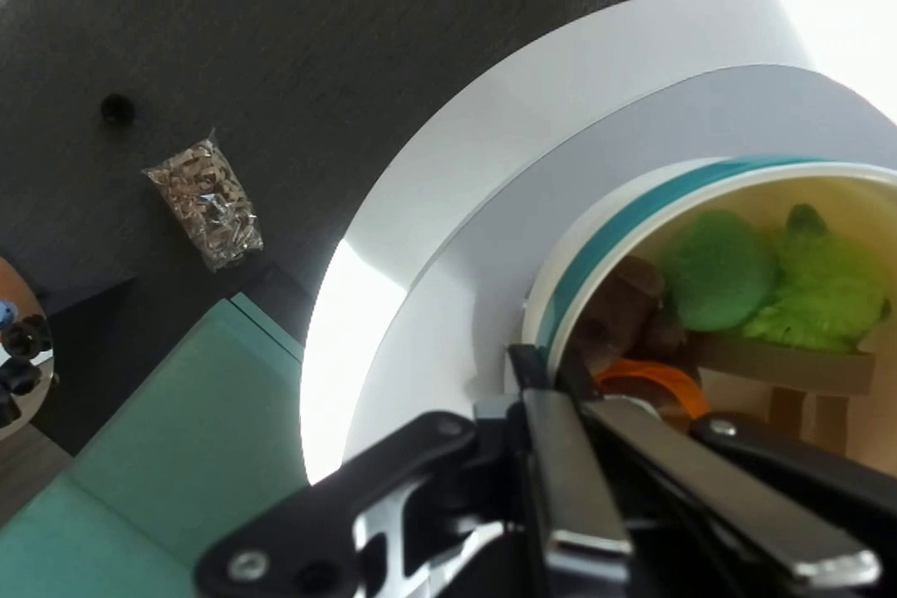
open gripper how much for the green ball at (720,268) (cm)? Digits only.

3.1

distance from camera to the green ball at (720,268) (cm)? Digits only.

17.5

